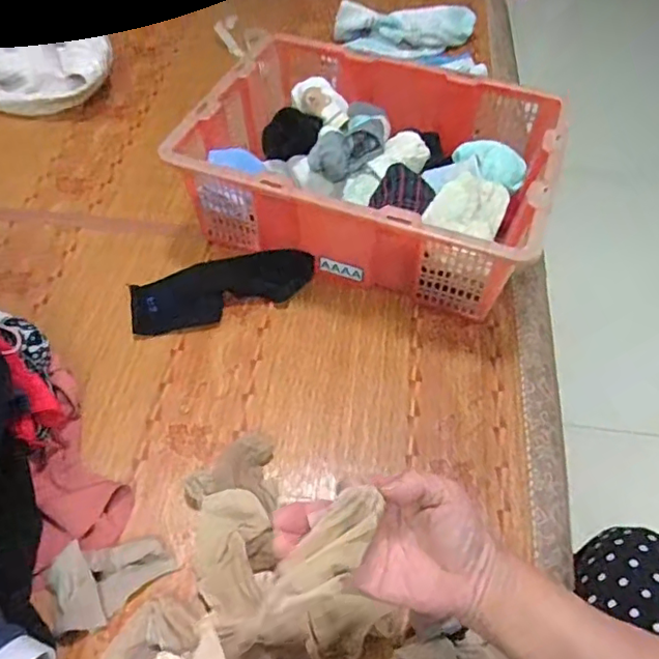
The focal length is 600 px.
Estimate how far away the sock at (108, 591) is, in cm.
57.4
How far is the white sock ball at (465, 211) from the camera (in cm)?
77.0
